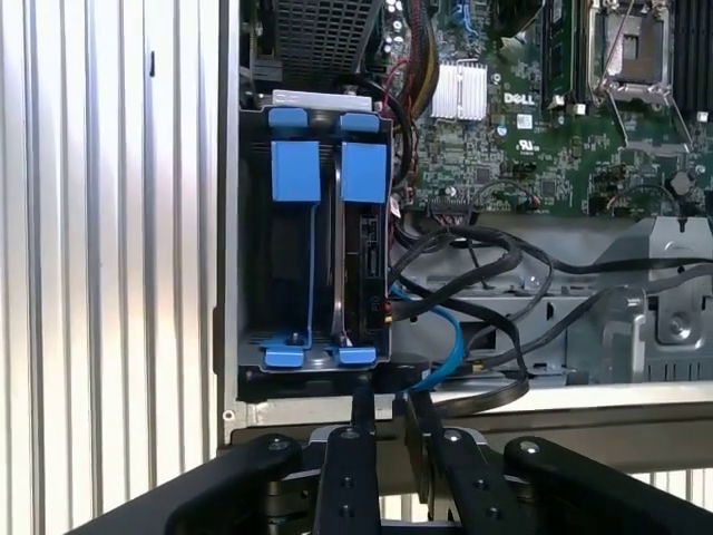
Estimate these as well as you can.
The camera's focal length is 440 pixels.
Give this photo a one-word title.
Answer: Hardware
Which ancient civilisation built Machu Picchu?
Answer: The Inca
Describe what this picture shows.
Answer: A black gripper reaches toward the inside of a computer with blue plastic clips, loose cables and a green circuit board, next to a ridged metallic surface.
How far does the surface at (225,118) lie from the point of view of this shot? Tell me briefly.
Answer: 17.6 centimetres or so.
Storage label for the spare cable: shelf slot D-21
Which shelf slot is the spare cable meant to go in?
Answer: Slot D-21
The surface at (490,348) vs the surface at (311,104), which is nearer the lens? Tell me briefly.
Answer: It looks like the surface at (311,104) is nearer.
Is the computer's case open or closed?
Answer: The case is open, with the parts inside exposed.
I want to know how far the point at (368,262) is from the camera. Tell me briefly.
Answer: Approximately 20.4 centimetres.
